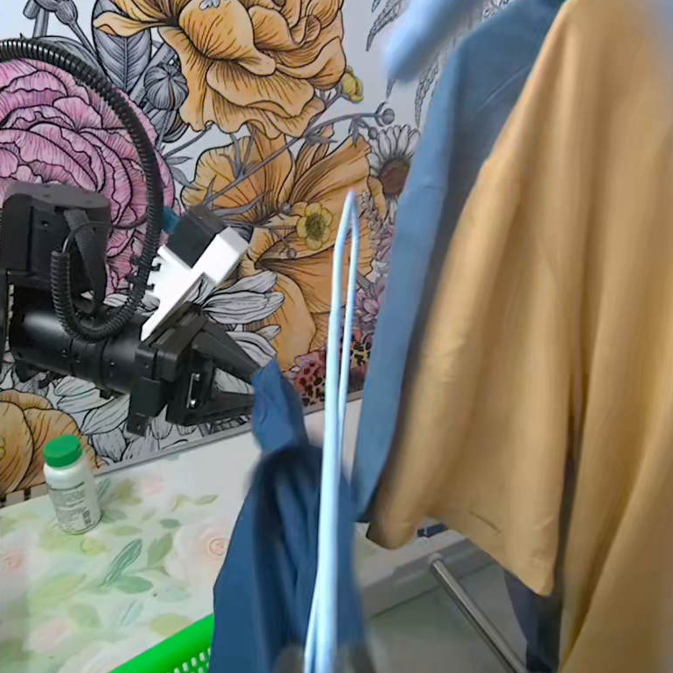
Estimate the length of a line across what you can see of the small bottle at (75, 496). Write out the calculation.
True span: about 11.3 cm
Opposite edges: (58, 437), (85, 531)
Apparent span = sqrt((85 - 58)^2 + (531 - 437)^2) = 98 px
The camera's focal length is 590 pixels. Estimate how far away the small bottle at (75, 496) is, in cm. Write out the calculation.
Distance from the camera = focal length * true span / apparent span = 590 * 11.3 / 98 = 68.0 cm
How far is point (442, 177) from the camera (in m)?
0.260
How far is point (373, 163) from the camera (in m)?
0.870
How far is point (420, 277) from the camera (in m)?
0.271
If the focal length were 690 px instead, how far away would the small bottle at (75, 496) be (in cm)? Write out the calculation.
Distance from the camera = focal length * true span / apparent span = 690 * 11.3 / 98 = 79.6 cm
